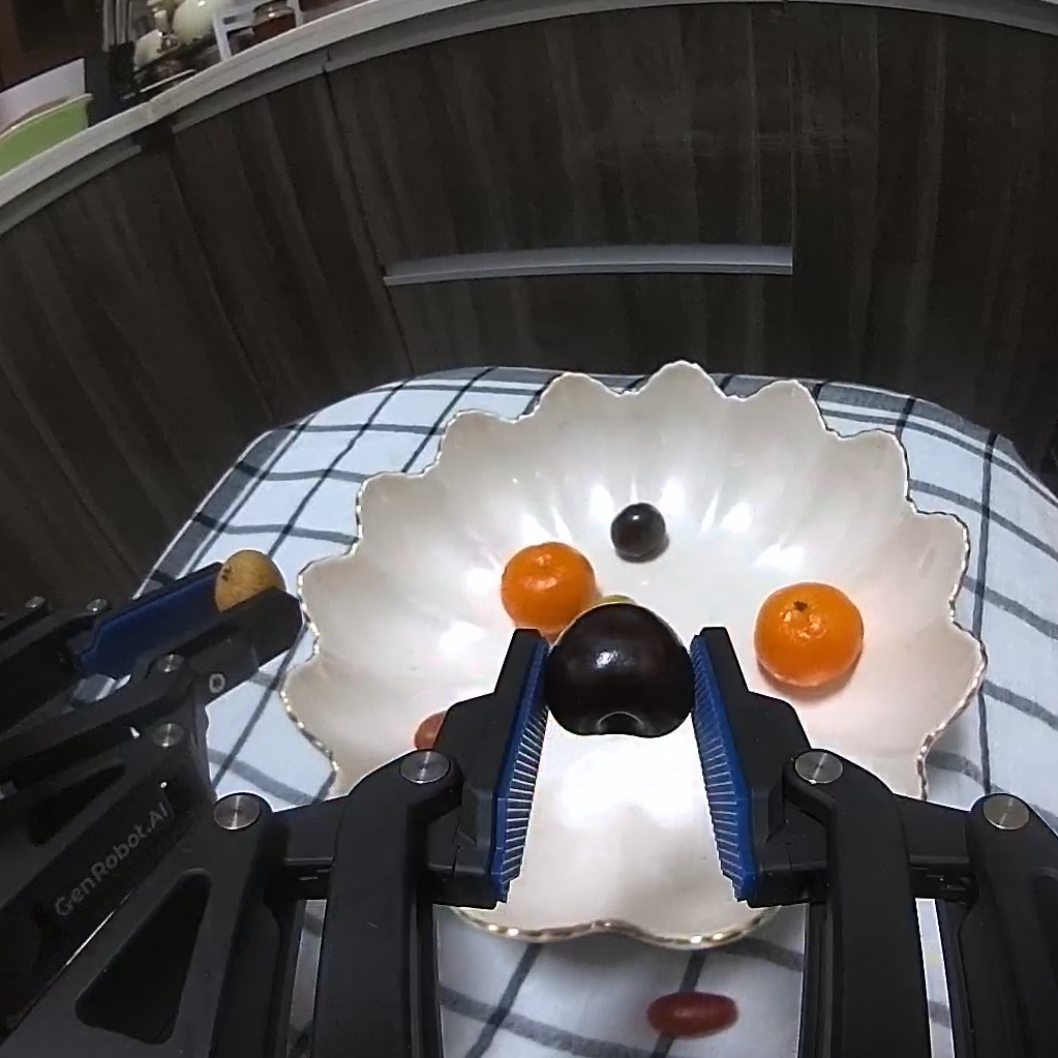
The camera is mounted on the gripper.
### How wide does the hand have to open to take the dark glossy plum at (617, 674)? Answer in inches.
About 1.0 in.

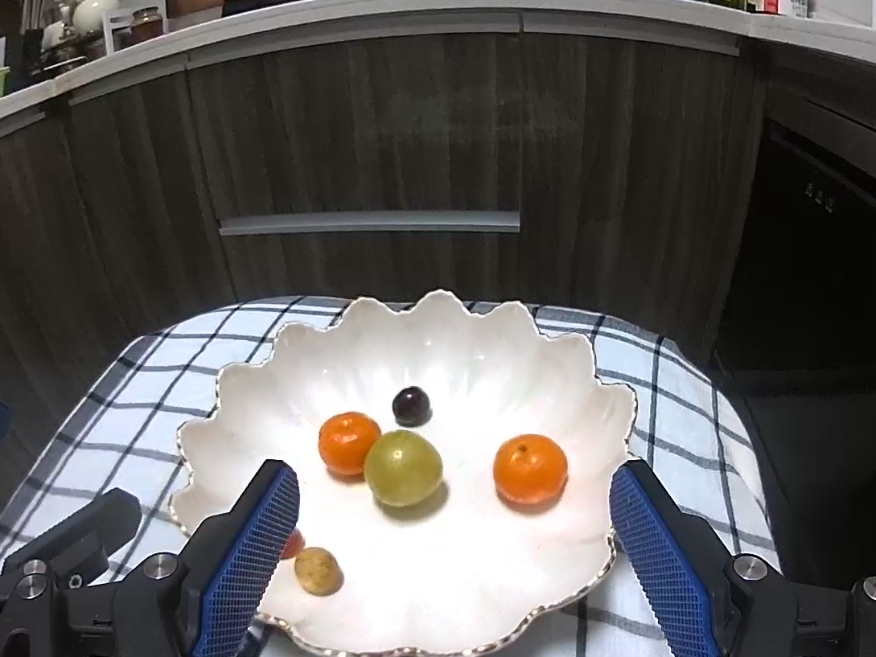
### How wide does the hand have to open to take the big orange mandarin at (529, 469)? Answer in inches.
About 1.8 in.

